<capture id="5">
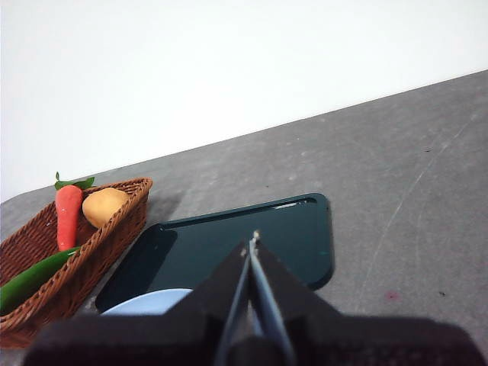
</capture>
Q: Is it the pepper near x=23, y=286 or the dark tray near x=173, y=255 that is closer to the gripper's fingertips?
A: the dark tray
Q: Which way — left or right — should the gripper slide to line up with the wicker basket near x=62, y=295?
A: left
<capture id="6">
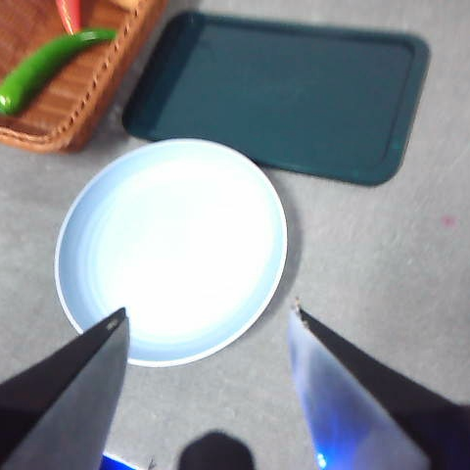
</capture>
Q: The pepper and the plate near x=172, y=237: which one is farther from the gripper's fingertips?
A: the pepper
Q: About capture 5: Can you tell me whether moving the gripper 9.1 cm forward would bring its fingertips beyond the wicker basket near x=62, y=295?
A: nope
